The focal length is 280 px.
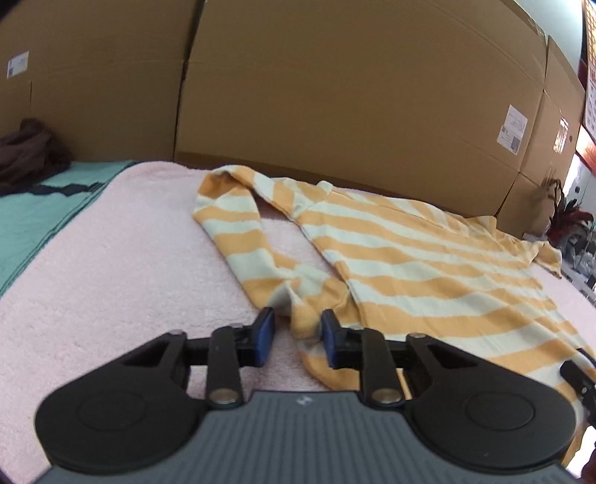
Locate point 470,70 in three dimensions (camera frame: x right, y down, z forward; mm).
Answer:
(287, -313, 347)

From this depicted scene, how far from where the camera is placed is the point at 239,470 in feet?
0.125

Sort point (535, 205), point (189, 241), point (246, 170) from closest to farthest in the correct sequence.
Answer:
point (189, 241) → point (246, 170) → point (535, 205)

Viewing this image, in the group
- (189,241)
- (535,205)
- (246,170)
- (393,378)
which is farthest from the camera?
(535,205)

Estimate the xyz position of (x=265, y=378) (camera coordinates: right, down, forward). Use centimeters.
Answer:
(-2.1, 6.7, 13.4)

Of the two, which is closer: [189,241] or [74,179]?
[189,241]

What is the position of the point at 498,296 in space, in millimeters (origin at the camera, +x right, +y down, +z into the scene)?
(214, 51, 253)

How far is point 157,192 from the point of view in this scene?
0.949 ft

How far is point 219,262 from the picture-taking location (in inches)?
8.31

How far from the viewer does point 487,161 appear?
450 mm

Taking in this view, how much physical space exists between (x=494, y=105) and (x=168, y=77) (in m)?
0.569

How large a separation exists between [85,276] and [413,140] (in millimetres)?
474

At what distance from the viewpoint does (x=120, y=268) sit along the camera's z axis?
6.82 inches

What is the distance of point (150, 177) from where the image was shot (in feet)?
1.039

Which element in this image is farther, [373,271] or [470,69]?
[470,69]

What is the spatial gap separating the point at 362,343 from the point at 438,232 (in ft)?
1.053

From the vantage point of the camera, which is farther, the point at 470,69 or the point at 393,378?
the point at 470,69

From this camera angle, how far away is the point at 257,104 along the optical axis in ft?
1.170

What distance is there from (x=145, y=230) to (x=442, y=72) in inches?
18.74

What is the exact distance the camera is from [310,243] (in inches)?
10.52

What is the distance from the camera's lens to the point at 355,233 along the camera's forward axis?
0.289 m

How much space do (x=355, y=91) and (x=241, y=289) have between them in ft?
1.096

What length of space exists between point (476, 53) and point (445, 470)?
1.830 feet
